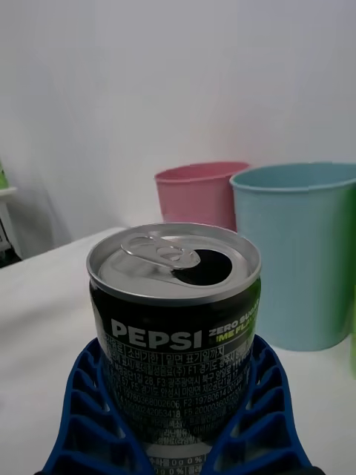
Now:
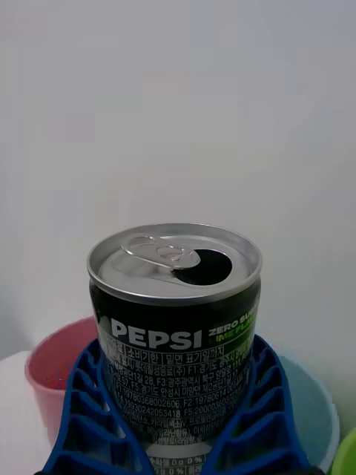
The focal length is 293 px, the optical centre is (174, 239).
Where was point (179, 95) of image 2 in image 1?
out of view
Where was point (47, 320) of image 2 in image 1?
[139, 198]
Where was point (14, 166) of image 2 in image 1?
[119, 62]
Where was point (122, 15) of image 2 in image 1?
out of view
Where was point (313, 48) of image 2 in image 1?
out of view
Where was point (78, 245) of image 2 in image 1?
[175, 121]
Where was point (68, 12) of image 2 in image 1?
out of view
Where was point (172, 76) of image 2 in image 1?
out of view
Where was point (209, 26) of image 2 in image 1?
out of view
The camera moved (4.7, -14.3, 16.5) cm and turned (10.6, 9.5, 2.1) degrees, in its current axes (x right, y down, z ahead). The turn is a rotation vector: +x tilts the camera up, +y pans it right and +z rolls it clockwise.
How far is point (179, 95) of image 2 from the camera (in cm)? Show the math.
In image 1: out of view, so can't triangulate
Depth: about 29.9 cm
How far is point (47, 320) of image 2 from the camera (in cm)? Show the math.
In image 1: (139, 198)
Lens distortion: small
Corrected for the turn = (139, 198) rotated by (-10.6, -9.5, -2.1) degrees = (88, 254)
Shift in y = 254 - 320 = -66 px
Pixels from centre = 254 - 239 = 15 px
Depth = (focal length * move down - pixels from centre * move ahead) / shift = (293 * (-14.3) - 15 * 16.5) / (-66) = (-4189.9 - 247.5) / (-66) = -4437.4 / (-66) = 67.2 cm
